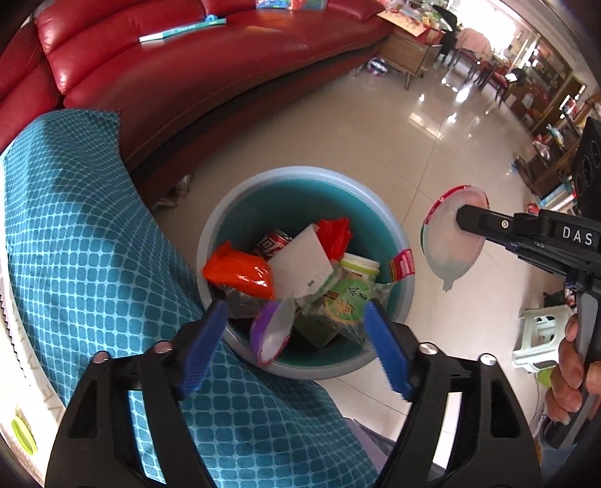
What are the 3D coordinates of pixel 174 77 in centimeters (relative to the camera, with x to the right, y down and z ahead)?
(-27.2, -38.3, 37.6)

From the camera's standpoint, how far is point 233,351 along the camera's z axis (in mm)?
184

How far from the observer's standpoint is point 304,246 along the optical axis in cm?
29.3

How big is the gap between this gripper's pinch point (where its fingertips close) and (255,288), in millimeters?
100

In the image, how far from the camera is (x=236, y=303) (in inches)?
8.61

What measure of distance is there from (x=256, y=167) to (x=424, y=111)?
1250mm

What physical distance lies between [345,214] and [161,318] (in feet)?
0.84

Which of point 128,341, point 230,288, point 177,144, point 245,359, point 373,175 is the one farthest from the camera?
point 373,175

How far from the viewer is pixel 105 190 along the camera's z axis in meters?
0.18

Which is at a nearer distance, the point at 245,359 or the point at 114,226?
the point at 114,226

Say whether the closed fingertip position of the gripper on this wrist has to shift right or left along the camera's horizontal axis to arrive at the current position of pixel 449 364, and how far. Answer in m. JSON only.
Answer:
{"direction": "right", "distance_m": 0.055}

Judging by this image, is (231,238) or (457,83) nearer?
(231,238)

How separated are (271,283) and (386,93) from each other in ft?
5.03

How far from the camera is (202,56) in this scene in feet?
1.35

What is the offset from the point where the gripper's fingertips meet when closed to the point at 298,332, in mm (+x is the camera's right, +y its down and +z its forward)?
(7, 83, 162)

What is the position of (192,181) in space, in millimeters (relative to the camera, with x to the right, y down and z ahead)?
(-352, -220, 730)

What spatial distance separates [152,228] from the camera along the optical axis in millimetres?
257

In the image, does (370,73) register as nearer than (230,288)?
No

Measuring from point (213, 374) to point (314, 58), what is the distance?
0.92 meters

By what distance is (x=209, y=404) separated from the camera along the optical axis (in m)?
0.11

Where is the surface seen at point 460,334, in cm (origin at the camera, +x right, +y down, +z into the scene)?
(61.6, 33.3, 63.8)

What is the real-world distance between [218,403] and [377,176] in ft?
3.02

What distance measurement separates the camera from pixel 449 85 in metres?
1.63

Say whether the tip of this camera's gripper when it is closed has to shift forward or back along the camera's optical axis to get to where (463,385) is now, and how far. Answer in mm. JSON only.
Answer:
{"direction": "back", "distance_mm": 76}

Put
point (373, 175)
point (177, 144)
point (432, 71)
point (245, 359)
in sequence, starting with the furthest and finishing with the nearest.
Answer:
1. point (432, 71)
2. point (373, 175)
3. point (177, 144)
4. point (245, 359)

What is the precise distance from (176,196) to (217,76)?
16.05 inches

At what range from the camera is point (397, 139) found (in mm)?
985
